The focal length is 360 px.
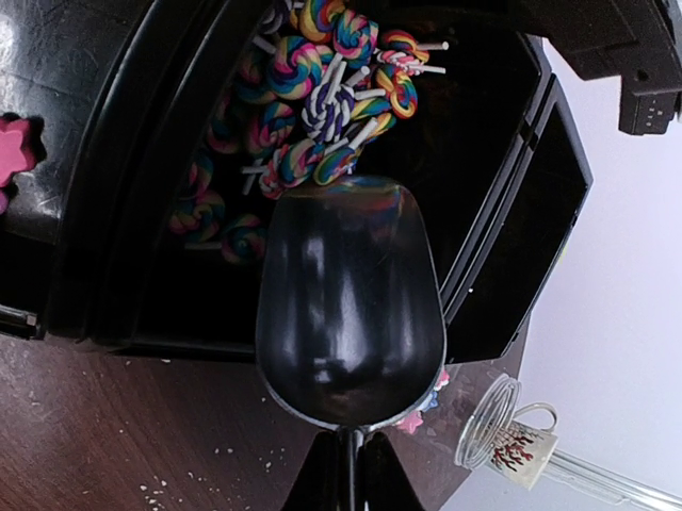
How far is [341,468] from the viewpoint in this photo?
76 mm

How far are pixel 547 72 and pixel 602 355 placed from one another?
0.594 m

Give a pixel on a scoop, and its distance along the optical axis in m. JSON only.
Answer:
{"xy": [351, 309], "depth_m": 0.113}

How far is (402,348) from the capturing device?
11.0 centimetres

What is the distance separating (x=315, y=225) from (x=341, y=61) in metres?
0.064

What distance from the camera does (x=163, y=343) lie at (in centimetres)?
10.3

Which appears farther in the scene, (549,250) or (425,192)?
(549,250)

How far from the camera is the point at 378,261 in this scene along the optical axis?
0.390 feet

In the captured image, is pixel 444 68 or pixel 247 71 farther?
pixel 444 68

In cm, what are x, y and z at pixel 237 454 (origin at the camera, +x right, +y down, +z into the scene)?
(-7.0, 12.8, 20.0)

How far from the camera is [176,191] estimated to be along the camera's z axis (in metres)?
0.060

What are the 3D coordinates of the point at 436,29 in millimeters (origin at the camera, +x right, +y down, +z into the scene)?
(36, -90, 123)

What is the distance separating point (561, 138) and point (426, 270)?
0.125 m

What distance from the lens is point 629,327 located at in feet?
1.519

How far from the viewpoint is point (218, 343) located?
117 millimetres

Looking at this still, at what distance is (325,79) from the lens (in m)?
0.124

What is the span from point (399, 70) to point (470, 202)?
0.061m
